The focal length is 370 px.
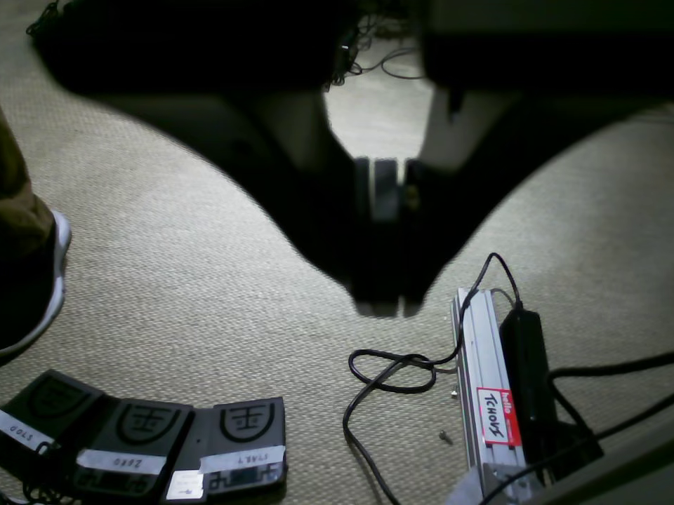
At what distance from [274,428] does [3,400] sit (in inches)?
14.63

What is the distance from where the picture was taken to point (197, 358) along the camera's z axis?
23.82 inches

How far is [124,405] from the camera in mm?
523

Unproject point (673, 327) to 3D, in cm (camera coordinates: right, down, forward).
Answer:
(65.0, 14.6, 67.3)

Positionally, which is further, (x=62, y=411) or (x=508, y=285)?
(x=508, y=285)

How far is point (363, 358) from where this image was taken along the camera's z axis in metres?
0.611

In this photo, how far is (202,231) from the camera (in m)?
0.783

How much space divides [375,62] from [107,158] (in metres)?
0.987

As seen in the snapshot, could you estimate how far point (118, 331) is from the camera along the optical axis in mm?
633

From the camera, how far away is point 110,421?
0.507 meters

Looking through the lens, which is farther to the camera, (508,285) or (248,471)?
(508,285)

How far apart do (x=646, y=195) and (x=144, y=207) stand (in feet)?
4.101

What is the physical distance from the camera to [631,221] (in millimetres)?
885

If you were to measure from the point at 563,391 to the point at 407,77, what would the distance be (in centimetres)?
118.2

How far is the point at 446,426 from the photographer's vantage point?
1.777ft

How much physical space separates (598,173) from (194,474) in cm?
117.6

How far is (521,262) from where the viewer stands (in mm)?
769

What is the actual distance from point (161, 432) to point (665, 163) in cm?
146.1

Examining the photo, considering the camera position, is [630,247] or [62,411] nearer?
[62,411]

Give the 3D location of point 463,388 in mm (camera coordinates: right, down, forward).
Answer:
(193, 208, 559)

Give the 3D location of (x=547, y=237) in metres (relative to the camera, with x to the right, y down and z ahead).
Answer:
(0.487, -0.035, 0.828)
